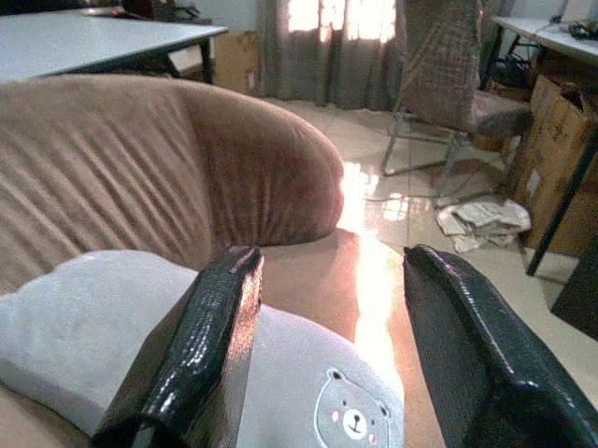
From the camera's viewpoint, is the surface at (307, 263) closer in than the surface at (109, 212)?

no

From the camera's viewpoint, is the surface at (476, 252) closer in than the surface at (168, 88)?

no

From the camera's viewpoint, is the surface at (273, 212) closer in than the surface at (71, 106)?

no

